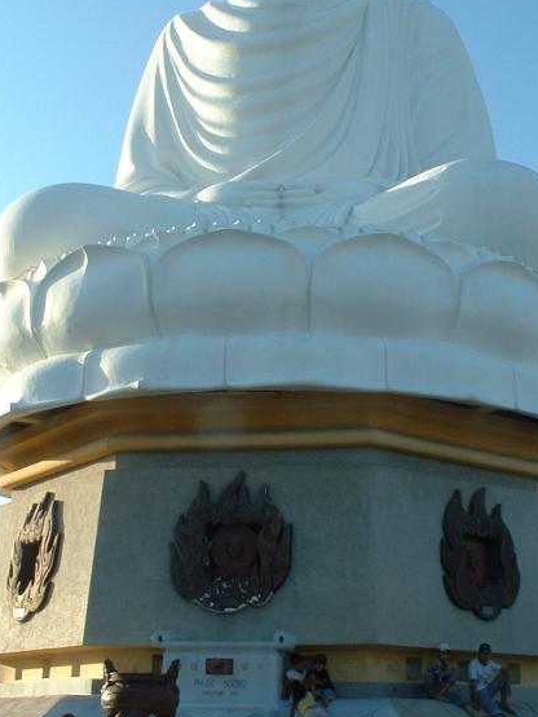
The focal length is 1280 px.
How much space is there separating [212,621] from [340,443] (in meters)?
1.72

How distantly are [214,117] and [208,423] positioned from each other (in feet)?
15.1

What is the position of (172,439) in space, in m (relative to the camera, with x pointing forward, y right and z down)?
(10.55, -0.79, 0.66)

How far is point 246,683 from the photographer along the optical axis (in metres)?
9.58

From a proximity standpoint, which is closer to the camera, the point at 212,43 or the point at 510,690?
the point at 510,690

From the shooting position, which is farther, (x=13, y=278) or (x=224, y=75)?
(x=224, y=75)

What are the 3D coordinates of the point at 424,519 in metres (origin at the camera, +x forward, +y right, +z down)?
(10.40, 1.26, 1.30)

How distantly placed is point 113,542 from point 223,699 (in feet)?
5.23

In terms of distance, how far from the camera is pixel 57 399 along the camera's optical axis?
408 inches

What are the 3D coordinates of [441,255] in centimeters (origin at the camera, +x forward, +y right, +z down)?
(1032, 139, -83)

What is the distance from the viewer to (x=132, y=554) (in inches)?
406

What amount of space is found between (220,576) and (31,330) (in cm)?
258

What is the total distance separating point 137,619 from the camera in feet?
33.3

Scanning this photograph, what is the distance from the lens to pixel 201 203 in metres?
11.9

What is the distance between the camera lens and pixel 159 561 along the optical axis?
10.3 meters

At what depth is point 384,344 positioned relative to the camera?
32.8ft

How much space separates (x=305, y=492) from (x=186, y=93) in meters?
5.79

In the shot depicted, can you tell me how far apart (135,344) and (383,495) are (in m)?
2.30

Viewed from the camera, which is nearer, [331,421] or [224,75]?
[331,421]

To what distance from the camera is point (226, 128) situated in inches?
538

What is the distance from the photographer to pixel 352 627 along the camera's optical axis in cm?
977
